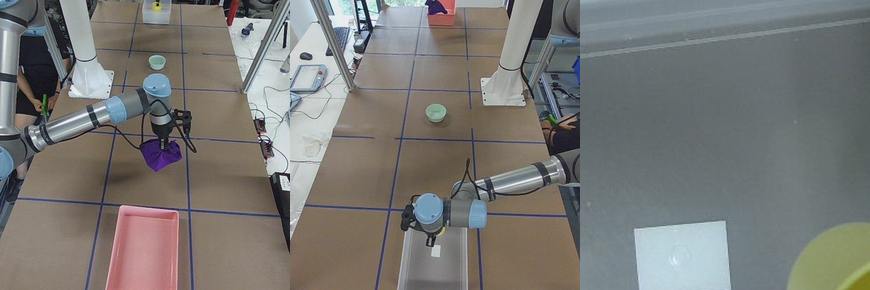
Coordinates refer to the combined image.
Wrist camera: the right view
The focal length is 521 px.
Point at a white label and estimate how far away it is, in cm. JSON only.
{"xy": [682, 259], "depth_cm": 25.8}
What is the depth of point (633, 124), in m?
0.255
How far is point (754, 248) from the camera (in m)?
0.259
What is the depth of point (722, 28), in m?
0.254
